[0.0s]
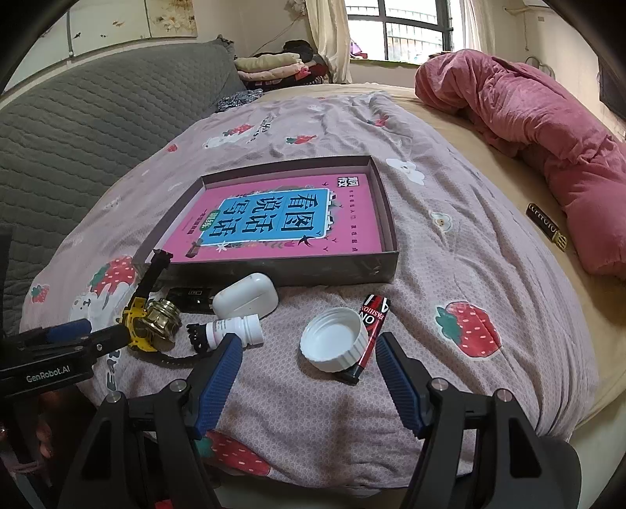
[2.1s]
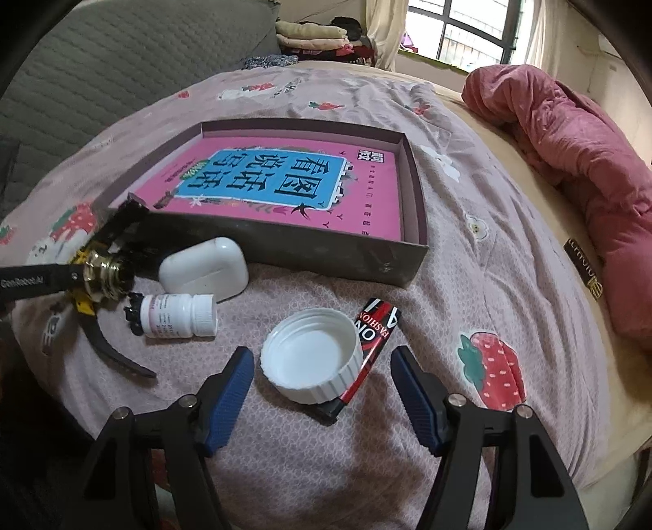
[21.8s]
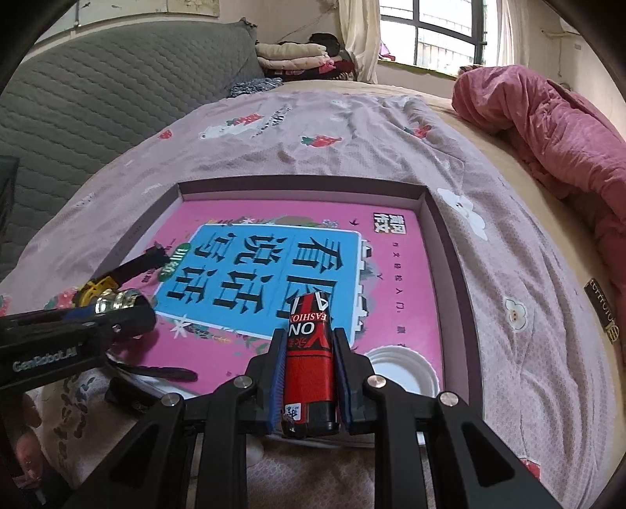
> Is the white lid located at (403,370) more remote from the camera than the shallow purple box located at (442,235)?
No.
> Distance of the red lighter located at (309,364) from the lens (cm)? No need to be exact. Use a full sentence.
In camera coordinates, the red lighter located at (309,364) has a depth of 10 centimetres.
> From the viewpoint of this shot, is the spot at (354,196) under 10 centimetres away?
No.
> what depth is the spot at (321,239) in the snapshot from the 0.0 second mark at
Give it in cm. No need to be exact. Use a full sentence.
The picture puts the spot at (321,239) in the snapshot from the 0.0 second mark at a depth of 26 centimetres.
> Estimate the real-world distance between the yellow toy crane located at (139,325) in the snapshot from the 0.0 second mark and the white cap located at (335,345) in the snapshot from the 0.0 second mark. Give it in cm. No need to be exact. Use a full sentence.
From the yellow toy crane located at (139,325) in the snapshot from the 0.0 second mark to the white cap located at (335,345) in the snapshot from the 0.0 second mark it is 19 centimetres.
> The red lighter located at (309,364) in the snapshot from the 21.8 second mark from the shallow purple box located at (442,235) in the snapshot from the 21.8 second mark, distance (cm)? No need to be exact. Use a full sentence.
The distance from the red lighter located at (309,364) in the snapshot from the 21.8 second mark to the shallow purple box located at (442,235) in the snapshot from the 21.8 second mark is 15 centimetres.
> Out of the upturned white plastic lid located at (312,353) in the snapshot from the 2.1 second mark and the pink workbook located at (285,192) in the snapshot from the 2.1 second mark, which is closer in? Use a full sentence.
Between the upturned white plastic lid located at (312,353) in the snapshot from the 2.1 second mark and the pink workbook located at (285,192) in the snapshot from the 2.1 second mark, the one that comes first in depth is the upturned white plastic lid.
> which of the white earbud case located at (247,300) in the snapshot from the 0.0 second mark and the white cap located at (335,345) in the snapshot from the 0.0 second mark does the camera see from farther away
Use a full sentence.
As for the white earbud case located at (247,300) in the snapshot from the 0.0 second mark and the white cap located at (335,345) in the snapshot from the 0.0 second mark, the farther away is the white earbud case.
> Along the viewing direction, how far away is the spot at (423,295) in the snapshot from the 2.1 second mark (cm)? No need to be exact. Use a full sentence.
The spot at (423,295) in the snapshot from the 2.1 second mark sits 16 centimetres from the camera.
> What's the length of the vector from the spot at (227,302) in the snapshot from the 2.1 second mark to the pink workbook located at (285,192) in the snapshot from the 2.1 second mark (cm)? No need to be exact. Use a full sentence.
The direct distance between the spot at (227,302) in the snapshot from the 2.1 second mark and the pink workbook located at (285,192) in the snapshot from the 2.1 second mark works out to 11 centimetres.
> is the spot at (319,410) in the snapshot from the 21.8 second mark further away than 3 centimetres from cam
Yes.
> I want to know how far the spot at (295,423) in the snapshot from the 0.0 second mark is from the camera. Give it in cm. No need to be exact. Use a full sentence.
The distance from the camera to the spot at (295,423) in the snapshot from the 0.0 second mark is 15 centimetres.
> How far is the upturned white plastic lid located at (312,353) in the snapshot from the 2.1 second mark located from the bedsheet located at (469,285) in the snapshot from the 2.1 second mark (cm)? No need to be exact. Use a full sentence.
The Euclidean distance from the upturned white plastic lid located at (312,353) in the snapshot from the 2.1 second mark to the bedsheet located at (469,285) in the snapshot from the 2.1 second mark measures 13 centimetres.
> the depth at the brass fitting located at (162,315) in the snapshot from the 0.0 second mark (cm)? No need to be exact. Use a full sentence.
The depth at the brass fitting located at (162,315) in the snapshot from the 0.0 second mark is 20 centimetres.
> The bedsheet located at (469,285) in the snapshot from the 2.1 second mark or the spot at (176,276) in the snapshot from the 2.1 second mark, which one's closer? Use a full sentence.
The spot at (176,276) in the snapshot from the 2.1 second mark and the bedsheet located at (469,285) in the snapshot from the 2.1 second mark differ in depth, and the closer of them is the spot at (176,276) in the snapshot from the 2.1 second mark.
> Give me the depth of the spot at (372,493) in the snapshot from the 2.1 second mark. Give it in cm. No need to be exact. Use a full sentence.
The spot at (372,493) in the snapshot from the 2.1 second mark has a depth from the camera of 9 centimetres.
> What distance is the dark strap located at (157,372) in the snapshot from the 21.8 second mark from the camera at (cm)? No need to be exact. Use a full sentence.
The distance between the camera and the dark strap located at (157,372) in the snapshot from the 21.8 second mark comes out to 11 centimetres.
